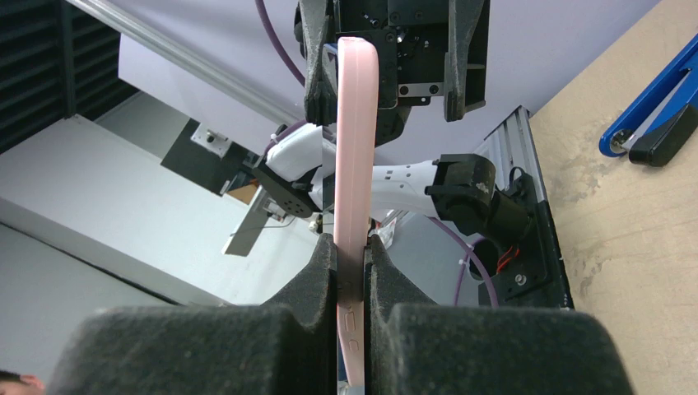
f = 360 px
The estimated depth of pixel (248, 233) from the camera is 132.4 centimeters.
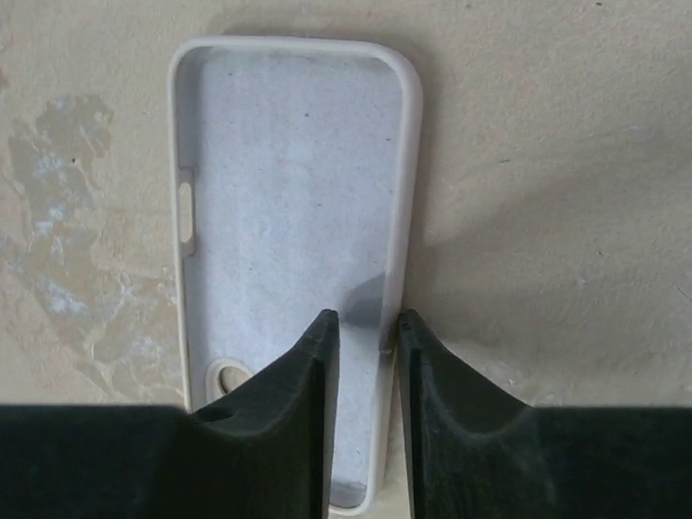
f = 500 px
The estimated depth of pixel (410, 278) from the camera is 14.7 centimeters.
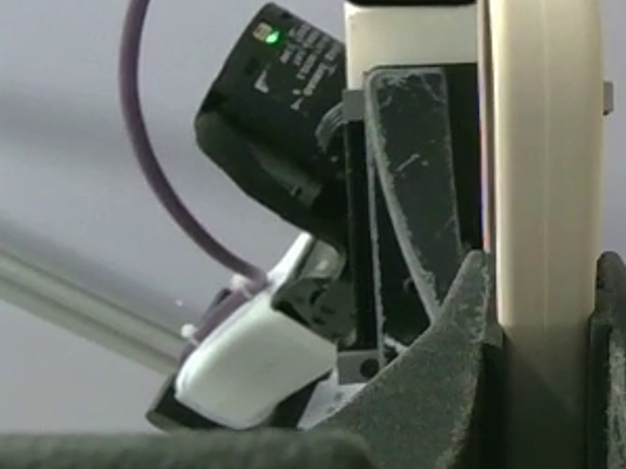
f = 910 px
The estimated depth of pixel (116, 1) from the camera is 73.4 centimeters.
